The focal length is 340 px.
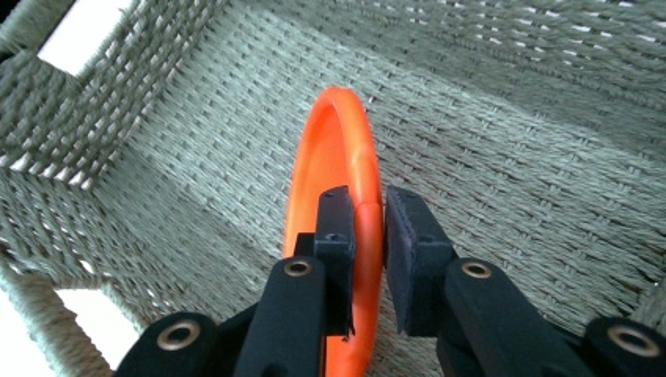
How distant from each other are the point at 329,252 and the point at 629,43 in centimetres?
19.3

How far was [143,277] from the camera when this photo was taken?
0.755 ft

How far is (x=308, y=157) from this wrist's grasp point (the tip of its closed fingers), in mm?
100

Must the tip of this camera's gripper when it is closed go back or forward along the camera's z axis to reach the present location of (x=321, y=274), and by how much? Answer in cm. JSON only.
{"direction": "back", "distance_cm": 4.4}

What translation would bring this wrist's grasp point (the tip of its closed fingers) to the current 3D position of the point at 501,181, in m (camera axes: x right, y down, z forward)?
(0.093, -0.011, 0.093)

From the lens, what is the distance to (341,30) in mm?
271

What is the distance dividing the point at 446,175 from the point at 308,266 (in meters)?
0.17

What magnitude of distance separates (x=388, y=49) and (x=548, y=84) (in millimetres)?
108

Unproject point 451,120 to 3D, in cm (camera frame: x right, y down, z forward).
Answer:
(7.9, -4.5, 22.5)

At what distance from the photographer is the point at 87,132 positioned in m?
0.28

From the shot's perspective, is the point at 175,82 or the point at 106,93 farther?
the point at 175,82

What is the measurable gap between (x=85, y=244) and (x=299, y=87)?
0.606 feet

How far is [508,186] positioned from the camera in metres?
0.20

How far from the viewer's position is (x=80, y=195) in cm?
28.5

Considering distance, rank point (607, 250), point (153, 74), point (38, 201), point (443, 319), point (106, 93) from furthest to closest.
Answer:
1. point (153, 74)
2. point (106, 93)
3. point (38, 201)
4. point (607, 250)
5. point (443, 319)

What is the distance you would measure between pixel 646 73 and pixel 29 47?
0.37 meters

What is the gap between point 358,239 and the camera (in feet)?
0.29

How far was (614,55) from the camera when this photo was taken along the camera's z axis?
177 mm

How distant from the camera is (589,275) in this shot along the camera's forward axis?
18.0 centimetres

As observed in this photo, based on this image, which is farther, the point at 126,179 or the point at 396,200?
the point at 126,179

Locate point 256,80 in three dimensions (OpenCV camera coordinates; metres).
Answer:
(-0.063, -0.090, 0.285)

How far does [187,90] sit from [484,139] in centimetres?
25.1

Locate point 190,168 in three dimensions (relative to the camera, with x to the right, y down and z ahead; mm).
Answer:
(-117, -16, 283)

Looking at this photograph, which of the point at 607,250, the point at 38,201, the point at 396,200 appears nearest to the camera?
the point at 396,200

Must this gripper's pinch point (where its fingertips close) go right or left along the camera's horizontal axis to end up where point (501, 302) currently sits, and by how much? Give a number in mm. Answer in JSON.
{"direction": "right", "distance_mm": 20}

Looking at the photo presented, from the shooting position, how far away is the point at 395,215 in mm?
87

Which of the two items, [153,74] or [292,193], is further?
[153,74]
